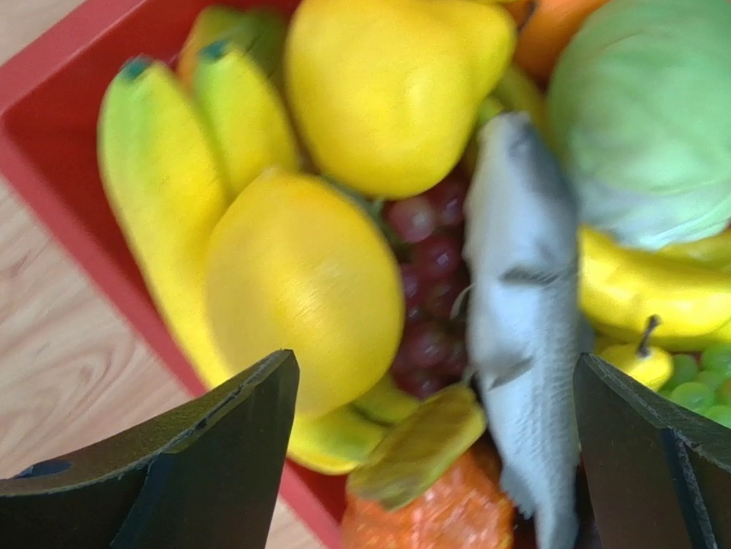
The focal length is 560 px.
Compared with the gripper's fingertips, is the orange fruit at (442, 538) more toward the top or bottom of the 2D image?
Bottom.
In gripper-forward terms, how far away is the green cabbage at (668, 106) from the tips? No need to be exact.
Around 84 mm.
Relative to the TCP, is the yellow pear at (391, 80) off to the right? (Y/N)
N.
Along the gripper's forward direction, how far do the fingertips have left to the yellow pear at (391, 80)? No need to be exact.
Around 80 mm.
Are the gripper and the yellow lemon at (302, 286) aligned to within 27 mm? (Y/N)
N.
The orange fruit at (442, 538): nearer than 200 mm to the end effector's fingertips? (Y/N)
Y.
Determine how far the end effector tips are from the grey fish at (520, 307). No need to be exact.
Around 60 mm.
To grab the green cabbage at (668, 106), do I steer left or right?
Right.
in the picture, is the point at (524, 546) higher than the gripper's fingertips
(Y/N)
N.
